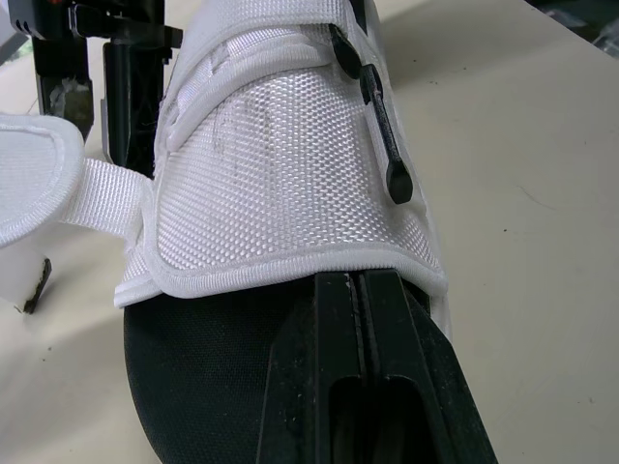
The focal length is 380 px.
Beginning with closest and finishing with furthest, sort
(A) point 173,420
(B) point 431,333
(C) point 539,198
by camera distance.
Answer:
(B) point 431,333, (A) point 173,420, (C) point 539,198

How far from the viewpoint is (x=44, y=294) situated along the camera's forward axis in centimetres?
23.2

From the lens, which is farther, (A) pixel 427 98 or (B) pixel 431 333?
(A) pixel 427 98

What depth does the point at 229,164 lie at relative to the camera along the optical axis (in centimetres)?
9.3

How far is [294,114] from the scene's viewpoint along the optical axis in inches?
3.81

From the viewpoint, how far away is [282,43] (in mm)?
102

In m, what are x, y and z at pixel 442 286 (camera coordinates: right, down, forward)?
(0.034, 0.014, 0.098)

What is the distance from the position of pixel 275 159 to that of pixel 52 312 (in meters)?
0.200

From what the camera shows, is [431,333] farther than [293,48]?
No

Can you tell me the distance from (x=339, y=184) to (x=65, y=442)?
6.69 inches

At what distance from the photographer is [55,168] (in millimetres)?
118

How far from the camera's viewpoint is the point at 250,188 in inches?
3.50

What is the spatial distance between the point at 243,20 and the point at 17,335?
225 mm

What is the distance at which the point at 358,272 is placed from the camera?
7.6 centimetres

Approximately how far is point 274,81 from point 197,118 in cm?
2.4

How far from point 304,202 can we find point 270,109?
3.0 cm

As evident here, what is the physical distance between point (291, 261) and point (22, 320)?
0.228 meters

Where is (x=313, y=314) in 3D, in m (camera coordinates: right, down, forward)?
(0.001, 0.014, 0.067)

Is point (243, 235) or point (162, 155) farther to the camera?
point (162, 155)

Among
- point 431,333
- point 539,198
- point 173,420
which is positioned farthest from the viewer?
point 539,198

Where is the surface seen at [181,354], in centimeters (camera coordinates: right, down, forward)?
(-3.5, 3.3, 10.3)

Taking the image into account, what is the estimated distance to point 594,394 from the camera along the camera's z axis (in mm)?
99

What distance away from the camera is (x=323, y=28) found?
107mm
